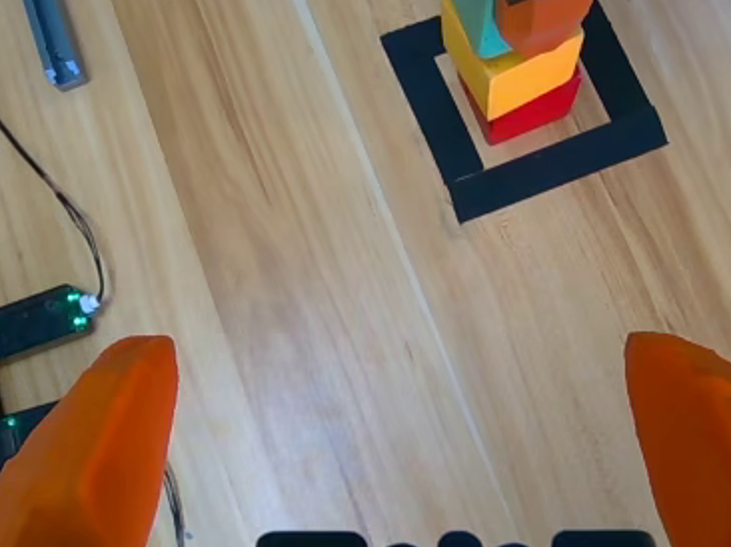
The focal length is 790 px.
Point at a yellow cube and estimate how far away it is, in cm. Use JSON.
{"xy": [502, 82], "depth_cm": 29.6}
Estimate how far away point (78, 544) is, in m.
0.097
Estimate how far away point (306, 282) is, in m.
0.363
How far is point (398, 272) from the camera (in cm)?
36.0
